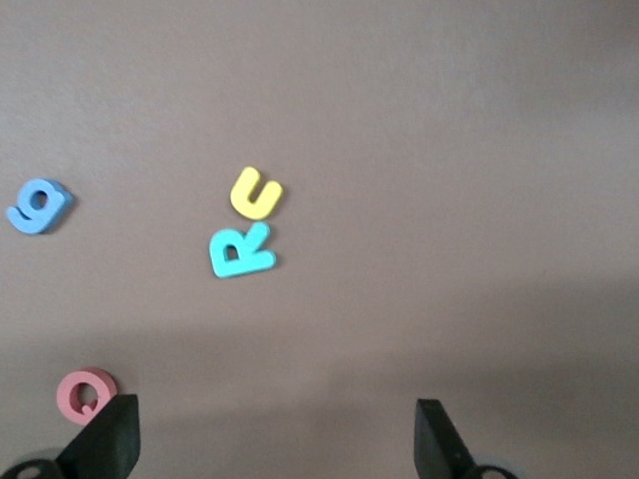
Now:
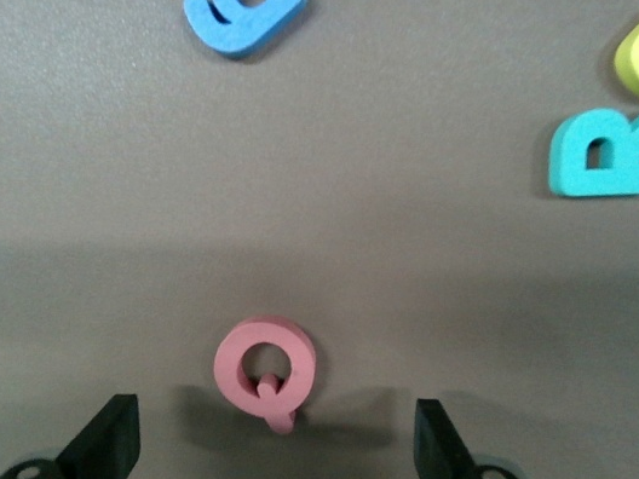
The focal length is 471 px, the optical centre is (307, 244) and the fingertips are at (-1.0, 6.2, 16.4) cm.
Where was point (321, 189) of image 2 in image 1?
[97, 292]
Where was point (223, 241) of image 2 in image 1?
[51, 329]
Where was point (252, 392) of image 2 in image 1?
[79, 412]
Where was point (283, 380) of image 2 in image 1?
[101, 403]
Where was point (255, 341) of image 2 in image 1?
[76, 383]
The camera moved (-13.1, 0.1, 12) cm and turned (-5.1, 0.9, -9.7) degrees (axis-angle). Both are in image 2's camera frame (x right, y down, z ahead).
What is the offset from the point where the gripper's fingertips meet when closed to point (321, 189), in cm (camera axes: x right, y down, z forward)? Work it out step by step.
Match in image 1: (97, 292)
Lens distortion: small
With the camera's turn undone = (97, 292) rotated by (5.1, -0.9, 9.7) degrees = (87, 213)
Shift in x = 87 − 321 = -234 px
Pixels from centre = 87 − 307 = -220 px
Depth = (focal length × move right − pixels from centre × move ahead) ÷ shift = (471 × (-13.1) − (-220) × 12) ÷ (-234) = (-6170.1 − (-2640)) ÷ (-234) = -3530.1 ÷ (-234) = 15.1 cm
Right of the camera = (x − centre x) × depth ÷ focal length = (321 − 307) × 15.1 ÷ 471 = 0.4 cm
Down from the camera = (y − centre y) × depth ÷ focal length = (189 − 244) × 15.1 ÷ 471 = -1.8 cm
From the fingertips = (right, down, depth) − fingertips = (0.4, -1.8, 15.1) − (-1.0, 6.2, 16.4) = (1.4, -8.0, -1.3) cm
Between the fingers? no
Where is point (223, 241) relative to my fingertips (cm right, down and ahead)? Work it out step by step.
Match in image 1: (51, 329)
Lens distortion: small
With the camera's turn undone = (51, 329) rotated by (5.1, -0.9, 9.7) degrees = (36, 242)
Shift in x = 36 − 223 = -187 px
Pixels from centre = 36 − 307 = -271 px
Depth = (focal length × move right − pixels from centre × move ahead) ÷ shift = (471 × (-13.1) − (-271) × 12) ÷ (-187) = (-6170.1 − (-3252)) ÷ (-187) = -2918.1 ÷ (-187) = 15.6 cm
Right of the camera = (x − centre x) × depth ÷ focal length = (223 − 307) × 15.6 ÷ 471 = -2.8 cm
Down from the camera = (y − centre y) × depth ÷ focal length = (241 − 244) × 15.6 ÷ 471 = -0.1 cm
From the fingertips = (right, down, depth) − fingertips = (-2.8, -0.1, 15.6) − (-1.0, 6.2, 16.4) = (-1.8, -6.3, -0.8) cm
Between the fingers? no
